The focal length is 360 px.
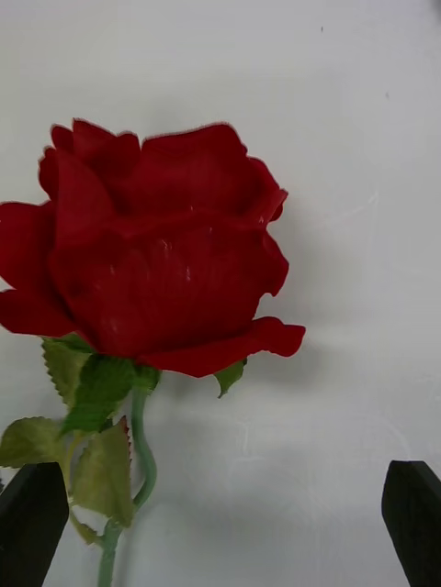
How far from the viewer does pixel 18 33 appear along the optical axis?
136 millimetres

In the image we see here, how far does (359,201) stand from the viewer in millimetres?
130

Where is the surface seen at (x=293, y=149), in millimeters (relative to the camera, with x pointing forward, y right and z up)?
(131, 28, 53)

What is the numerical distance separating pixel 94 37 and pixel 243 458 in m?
0.171

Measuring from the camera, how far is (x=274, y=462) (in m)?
0.140

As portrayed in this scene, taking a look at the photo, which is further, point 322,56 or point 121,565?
point 121,565

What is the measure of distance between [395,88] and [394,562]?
0.583 feet

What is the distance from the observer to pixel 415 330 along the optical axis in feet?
0.431

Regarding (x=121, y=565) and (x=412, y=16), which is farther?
(x=121, y=565)

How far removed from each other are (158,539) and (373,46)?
0.673 feet

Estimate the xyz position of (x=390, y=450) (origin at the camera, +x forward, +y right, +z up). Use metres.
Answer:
(0.135, 0.066, -0.059)

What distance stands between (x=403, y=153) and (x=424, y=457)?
113 millimetres

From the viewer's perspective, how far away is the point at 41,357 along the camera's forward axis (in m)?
0.144

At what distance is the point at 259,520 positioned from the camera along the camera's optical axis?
142 mm

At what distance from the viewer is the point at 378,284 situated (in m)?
0.131

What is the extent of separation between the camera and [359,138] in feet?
0.421
